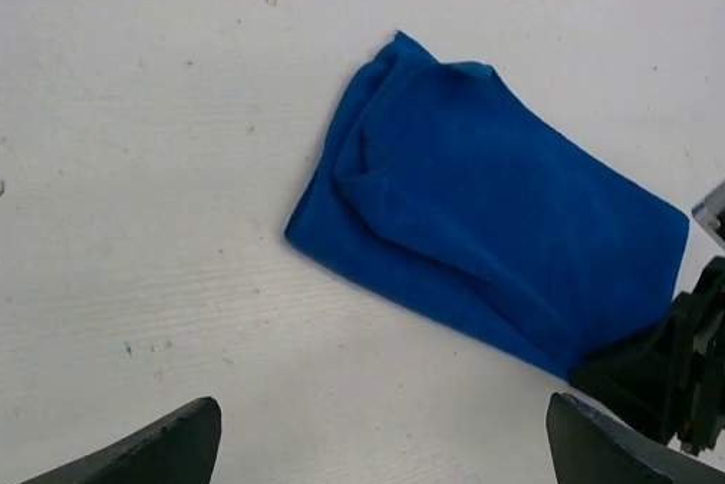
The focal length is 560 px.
Sideways adjustment for the blue towel at (x=500, y=206)? Tell me briefly. For the blue towel at (x=500, y=206): 2.7 inches right.
Along the gripper's forward direction, how far do the fingertips have left to the blue towel at (x=500, y=206)? Tell me briefly. Estimated 9.0 inches.
